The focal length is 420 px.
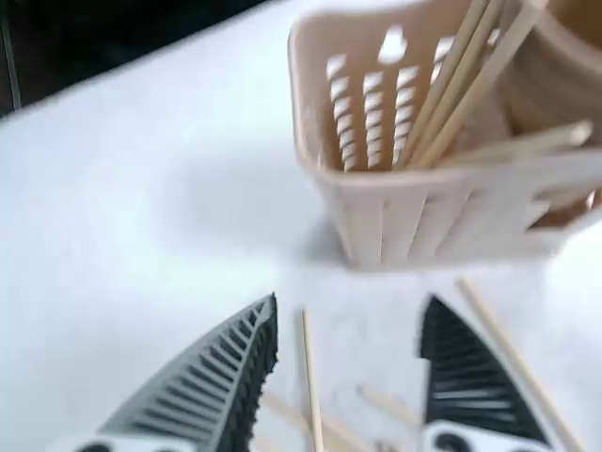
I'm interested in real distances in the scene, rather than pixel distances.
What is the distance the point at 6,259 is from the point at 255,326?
30.8 centimetres

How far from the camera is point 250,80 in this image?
350mm

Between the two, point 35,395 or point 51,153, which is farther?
point 51,153

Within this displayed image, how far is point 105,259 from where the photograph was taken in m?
0.32

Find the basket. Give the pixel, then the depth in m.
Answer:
(423,212), 0.173 m

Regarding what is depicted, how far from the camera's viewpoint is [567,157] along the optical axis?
0.446 feet

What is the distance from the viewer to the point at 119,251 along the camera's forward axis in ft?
1.04

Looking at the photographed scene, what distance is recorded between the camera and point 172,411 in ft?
0.28

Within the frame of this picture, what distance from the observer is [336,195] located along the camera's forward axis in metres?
0.15

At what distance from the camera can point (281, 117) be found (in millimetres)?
333

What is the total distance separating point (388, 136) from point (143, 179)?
0.662 feet

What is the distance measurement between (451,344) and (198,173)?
263 millimetres

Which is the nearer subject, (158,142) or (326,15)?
(326,15)

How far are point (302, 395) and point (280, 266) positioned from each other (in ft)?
0.28

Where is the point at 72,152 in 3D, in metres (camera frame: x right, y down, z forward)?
(-0.190, -0.062, 0.354)

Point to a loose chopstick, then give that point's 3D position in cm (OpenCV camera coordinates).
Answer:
[310,386], at (0.5, 9.9, 26.5)

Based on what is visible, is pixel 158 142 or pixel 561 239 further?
pixel 158 142

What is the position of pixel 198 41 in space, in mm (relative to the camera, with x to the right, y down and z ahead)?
(-90, -161, 373)

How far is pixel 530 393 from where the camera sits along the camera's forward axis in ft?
0.80
